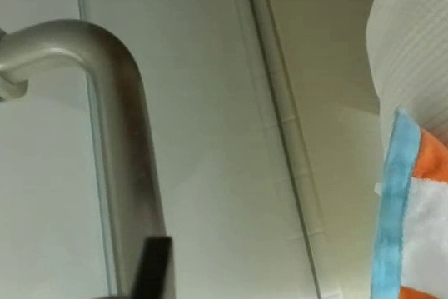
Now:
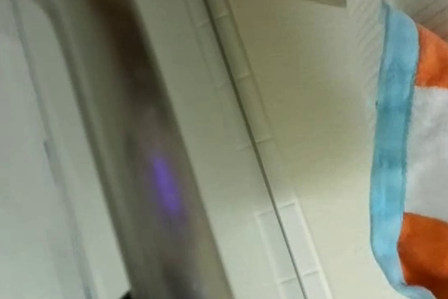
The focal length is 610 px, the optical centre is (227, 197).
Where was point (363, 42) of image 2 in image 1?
[387, 143]
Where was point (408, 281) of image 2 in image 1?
out of view
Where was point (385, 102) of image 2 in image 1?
[387, 189]
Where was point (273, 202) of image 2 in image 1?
[318, 291]
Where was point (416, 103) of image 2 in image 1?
[412, 191]
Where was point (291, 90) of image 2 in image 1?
[345, 190]
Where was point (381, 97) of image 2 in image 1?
[384, 184]
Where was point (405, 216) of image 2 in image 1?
[401, 289]
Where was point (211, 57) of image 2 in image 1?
[275, 154]
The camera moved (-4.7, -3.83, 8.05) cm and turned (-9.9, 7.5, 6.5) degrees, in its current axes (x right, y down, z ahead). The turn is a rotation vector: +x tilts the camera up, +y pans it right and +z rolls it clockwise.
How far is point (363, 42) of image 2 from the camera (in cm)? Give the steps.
Same point in image 1: (387, 143)
Lens distortion: small
Without the rotation = (387, 143) rotated by (9.9, -7.5, -6.5) degrees = (295, 23)
Shift in x = 295 - 363 = -68 px
Pixels from centre = 295 - 227 = 68 px
Depth = (focal length * move right - pixels from centre * move ahead) / shift = (610 * (-4.7) - 68 * 8.05) / (-68) = (-2867 - 547.4) / (-68) = -3414.4 / (-68) = 50.2 cm
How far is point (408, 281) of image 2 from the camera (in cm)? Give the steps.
Same point in image 1: out of view, so can't triangulate
Estimated depth ~ 43.2 cm
